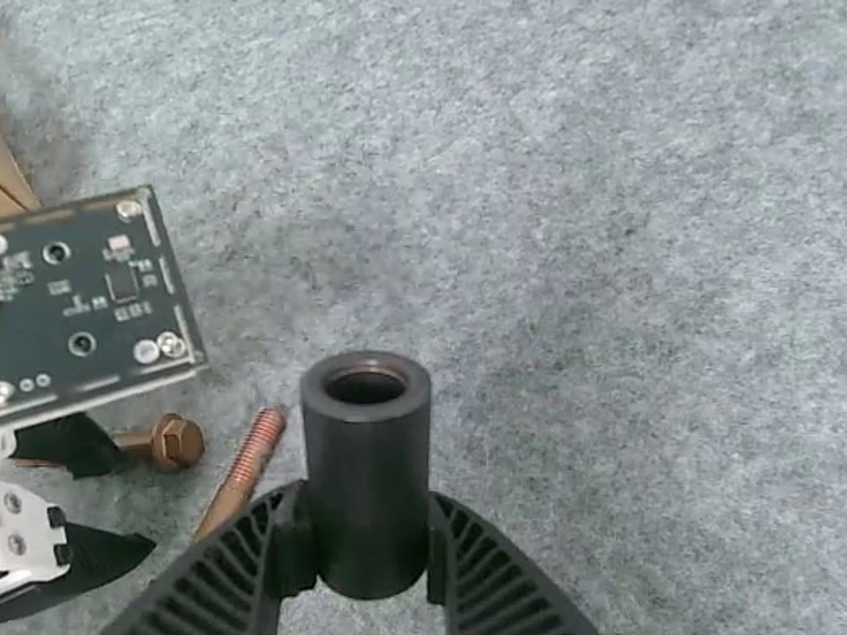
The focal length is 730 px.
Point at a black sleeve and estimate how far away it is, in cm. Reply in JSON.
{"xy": [366, 461], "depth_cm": 11.0}
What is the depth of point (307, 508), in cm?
12.6
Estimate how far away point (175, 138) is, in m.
0.316
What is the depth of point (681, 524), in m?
0.212
